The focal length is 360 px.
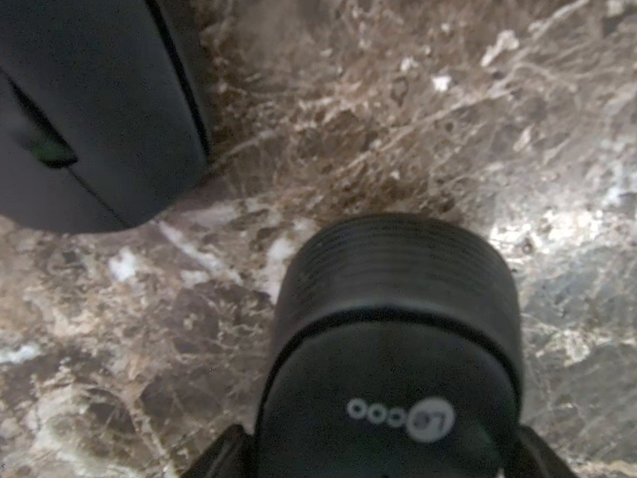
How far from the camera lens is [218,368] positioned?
0.113 metres

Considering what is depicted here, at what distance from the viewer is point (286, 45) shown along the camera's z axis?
8.1 centimetres

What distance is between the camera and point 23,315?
0.384 ft

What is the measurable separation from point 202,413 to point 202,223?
0.059 metres

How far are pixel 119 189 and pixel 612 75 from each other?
10.6cm

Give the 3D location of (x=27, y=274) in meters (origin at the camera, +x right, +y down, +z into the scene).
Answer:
(-0.077, 0.009, 0.112)

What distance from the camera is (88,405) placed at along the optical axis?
12.6 centimetres

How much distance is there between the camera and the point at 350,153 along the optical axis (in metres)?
0.086

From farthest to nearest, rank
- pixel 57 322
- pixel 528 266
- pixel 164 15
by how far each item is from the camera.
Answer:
pixel 57 322
pixel 528 266
pixel 164 15

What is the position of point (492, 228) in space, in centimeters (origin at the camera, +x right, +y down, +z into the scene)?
(4.4, -0.3, 8.6)

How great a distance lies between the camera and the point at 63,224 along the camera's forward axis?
86 millimetres

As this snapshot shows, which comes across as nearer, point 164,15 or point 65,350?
point 164,15

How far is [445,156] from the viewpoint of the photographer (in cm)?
8.2

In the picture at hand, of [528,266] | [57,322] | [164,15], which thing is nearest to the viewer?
[164,15]

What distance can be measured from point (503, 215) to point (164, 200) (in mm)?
77

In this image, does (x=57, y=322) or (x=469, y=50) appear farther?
(x=57, y=322)

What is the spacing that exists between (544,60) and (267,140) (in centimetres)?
6.4

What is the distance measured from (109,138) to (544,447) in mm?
108

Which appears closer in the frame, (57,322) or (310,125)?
(310,125)

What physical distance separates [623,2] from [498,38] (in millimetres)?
26

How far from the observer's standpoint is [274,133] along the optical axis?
0.286 ft

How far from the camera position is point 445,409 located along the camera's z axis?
6.8 cm

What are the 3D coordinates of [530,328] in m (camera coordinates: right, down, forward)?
(0.060, 0.024, 0.093)
